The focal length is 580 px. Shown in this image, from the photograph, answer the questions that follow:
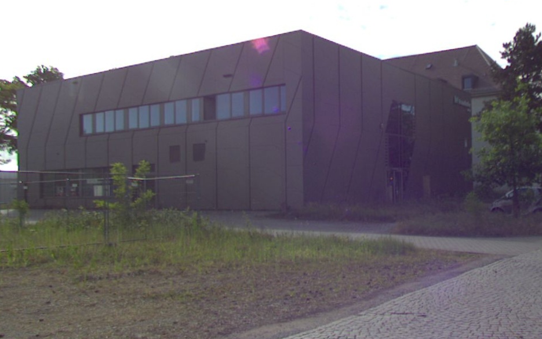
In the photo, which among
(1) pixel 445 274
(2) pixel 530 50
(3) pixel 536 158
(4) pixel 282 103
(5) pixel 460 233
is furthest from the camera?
(2) pixel 530 50

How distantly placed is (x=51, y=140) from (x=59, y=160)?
74.9 inches

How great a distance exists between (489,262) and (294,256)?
3.96 metres

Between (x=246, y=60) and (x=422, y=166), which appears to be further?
(x=422, y=166)

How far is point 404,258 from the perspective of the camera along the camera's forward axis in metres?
12.7

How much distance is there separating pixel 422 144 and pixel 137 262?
35158 millimetres

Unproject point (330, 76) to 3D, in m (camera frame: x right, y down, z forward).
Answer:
(3.59, -5.44, 34.53)

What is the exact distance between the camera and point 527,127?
21.6 metres

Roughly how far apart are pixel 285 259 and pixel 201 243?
472cm

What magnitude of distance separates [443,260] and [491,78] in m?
52.5

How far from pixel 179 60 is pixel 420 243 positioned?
86.9 ft

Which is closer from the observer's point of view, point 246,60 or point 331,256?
point 331,256

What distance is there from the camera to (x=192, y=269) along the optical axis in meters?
11.4

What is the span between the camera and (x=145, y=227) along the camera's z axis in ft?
58.2

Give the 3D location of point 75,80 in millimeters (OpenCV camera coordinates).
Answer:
(-14991, -6629, 45966)

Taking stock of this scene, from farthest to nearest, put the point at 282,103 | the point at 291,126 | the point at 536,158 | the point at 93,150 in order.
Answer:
the point at 93,150 > the point at 282,103 > the point at 291,126 > the point at 536,158

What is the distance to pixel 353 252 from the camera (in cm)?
1338

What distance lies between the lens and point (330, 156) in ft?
113

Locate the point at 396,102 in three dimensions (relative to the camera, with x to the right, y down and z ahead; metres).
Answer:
(9.08, -4.73, 41.35)

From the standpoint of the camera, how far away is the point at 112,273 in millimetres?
10905

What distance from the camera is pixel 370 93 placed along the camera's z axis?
38.2 meters

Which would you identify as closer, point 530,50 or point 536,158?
point 536,158

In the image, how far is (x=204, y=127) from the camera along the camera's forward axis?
122 ft
